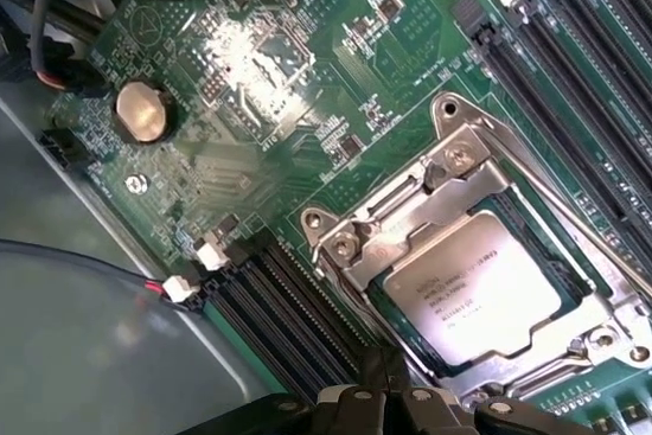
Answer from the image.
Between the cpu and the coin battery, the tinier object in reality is the coin battery.
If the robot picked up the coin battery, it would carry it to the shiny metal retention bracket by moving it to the right in the frame.
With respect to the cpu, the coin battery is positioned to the left in the frame.
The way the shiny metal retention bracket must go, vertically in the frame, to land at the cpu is down.
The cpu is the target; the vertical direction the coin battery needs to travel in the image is down.
